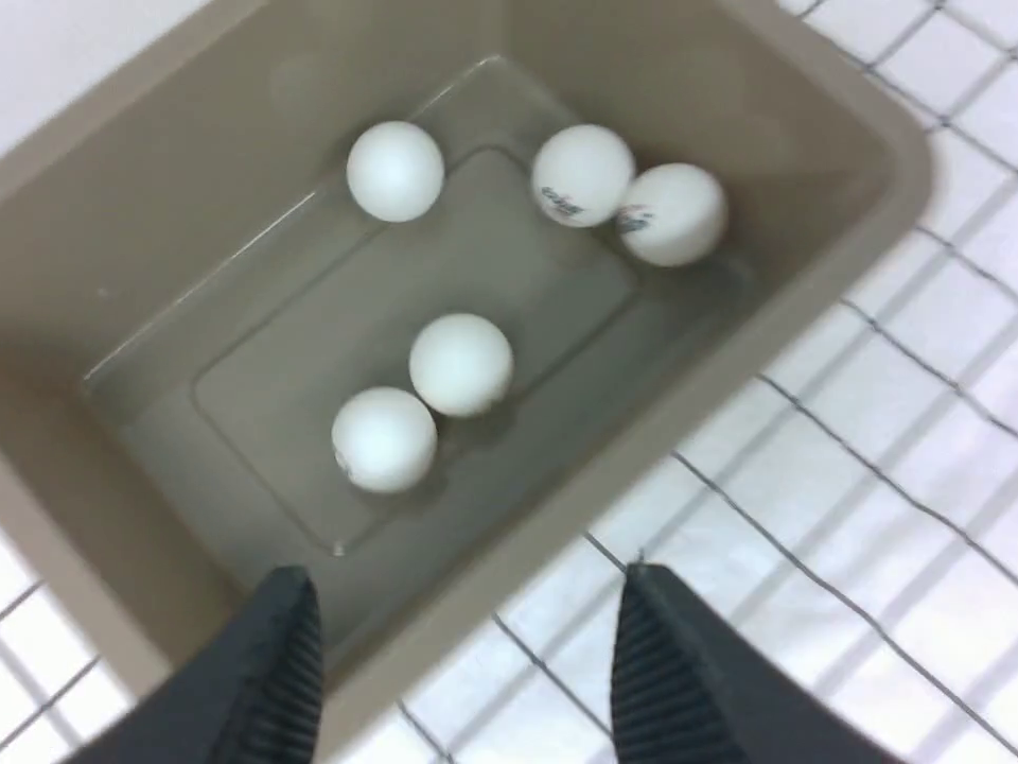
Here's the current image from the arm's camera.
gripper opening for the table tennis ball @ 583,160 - 37mm
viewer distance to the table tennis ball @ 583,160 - 363mm
